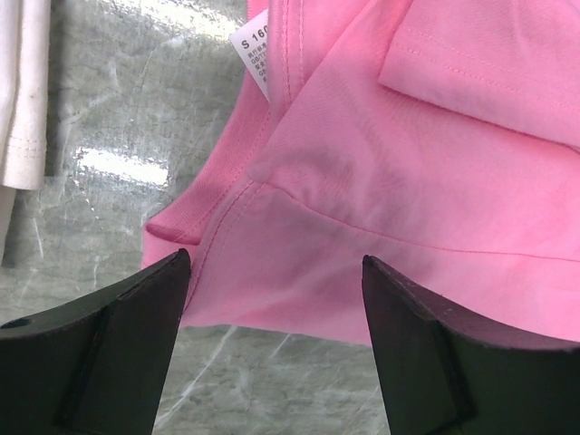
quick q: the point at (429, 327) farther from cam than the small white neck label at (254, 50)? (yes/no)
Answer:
no
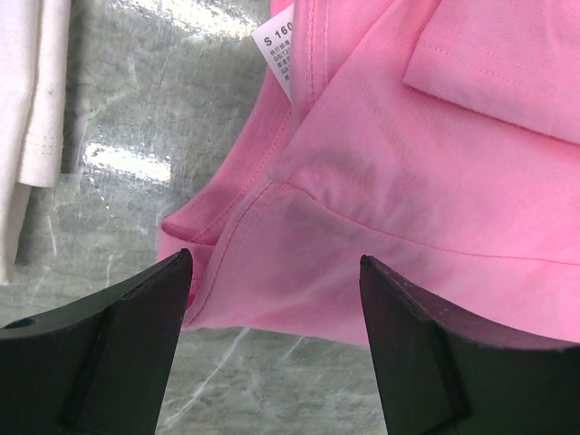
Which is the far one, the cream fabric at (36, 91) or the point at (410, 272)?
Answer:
the point at (410, 272)
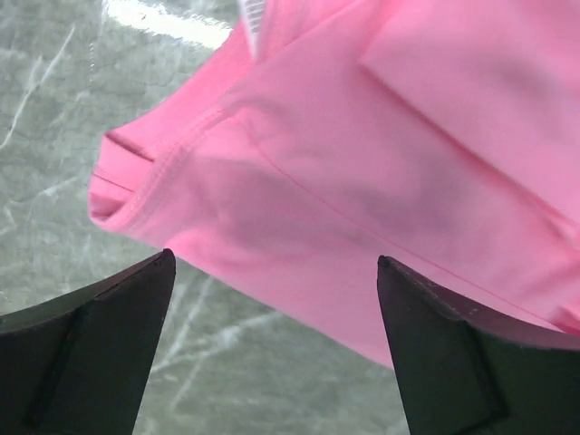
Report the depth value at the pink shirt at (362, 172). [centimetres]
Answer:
~17.9 cm
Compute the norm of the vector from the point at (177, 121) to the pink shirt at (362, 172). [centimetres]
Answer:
~9.5 cm
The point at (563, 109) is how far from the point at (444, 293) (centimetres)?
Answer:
~12.6 cm
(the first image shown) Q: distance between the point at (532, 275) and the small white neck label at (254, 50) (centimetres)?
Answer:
~18.0 cm
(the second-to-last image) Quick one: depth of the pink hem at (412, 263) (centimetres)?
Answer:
~16.9 cm
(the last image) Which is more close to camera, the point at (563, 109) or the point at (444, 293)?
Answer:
the point at (444, 293)
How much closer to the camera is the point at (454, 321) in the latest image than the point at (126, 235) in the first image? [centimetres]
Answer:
8.9 cm
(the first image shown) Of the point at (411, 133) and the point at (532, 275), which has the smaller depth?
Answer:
the point at (411, 133)
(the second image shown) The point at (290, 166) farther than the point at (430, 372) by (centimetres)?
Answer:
~6.5 cm
